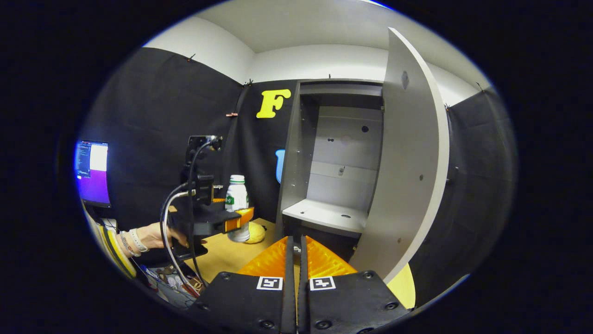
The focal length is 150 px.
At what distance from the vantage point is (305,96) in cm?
56.0

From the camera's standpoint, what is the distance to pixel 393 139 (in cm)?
30.7

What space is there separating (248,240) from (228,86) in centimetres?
136.0

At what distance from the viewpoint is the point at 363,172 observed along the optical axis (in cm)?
65.8

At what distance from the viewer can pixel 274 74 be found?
1.114m

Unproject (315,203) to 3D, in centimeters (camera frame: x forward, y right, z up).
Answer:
(68.8, 8.5, -17.7)

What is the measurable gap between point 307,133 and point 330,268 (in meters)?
0.639

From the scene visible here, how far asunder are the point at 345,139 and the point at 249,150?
69.2 centimetres

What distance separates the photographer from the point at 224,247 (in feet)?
2.068

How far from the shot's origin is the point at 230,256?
1.859 feet

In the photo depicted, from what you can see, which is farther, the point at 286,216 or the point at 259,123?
the point at 259,123

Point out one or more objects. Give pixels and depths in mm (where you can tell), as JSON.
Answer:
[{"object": "door", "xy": [409, 176]}, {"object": "bottle", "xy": [236, 199]}, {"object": "lit monitor", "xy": [92, 172]}, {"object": "table", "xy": [223, 253], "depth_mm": 574}, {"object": "cabinet", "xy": [336, 158], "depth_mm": 716}]

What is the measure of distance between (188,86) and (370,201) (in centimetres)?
145.2

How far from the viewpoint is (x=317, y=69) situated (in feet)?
3.316

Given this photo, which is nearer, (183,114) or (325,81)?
(325,81)

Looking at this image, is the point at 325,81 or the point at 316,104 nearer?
the point at 325,81

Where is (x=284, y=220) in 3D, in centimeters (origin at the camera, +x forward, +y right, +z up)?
(58.2, -5.3, -23.4)

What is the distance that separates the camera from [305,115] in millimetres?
600
